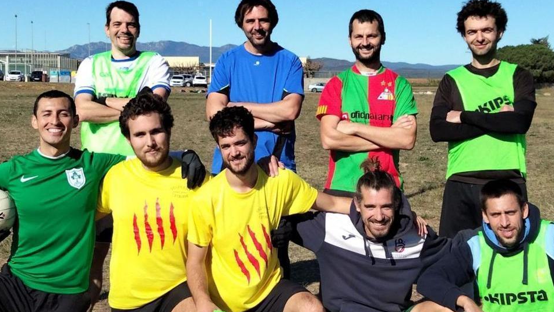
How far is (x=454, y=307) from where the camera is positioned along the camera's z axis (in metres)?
3.67

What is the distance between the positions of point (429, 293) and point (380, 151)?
105 centimetres

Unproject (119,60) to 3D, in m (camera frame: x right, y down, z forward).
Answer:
(-1.12, -0.68, 4.75)

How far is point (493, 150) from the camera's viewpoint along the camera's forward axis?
445cm

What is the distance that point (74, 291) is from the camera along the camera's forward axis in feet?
13.2

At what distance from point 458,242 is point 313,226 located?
0.89 m

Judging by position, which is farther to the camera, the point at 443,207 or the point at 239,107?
the point at 443,207

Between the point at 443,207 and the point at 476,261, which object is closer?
the point at 476,261

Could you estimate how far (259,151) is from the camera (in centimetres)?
461

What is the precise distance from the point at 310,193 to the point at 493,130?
128 centimetres

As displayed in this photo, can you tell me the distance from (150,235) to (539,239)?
2284 millimetres

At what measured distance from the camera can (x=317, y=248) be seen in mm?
4190

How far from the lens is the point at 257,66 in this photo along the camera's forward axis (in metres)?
4.69

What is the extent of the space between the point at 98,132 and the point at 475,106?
2633mm

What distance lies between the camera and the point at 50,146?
162 inches

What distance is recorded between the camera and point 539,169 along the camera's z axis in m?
13.2

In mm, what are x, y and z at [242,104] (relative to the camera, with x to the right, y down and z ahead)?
(-243, -361, 4623)

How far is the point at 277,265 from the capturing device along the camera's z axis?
13.5 feet

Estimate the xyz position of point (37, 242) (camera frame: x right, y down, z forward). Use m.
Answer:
(-1.44, 0.52, 4.03)

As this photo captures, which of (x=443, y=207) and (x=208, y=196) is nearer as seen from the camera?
(x=208, y=196)

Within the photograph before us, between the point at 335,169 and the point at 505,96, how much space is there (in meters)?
1.25
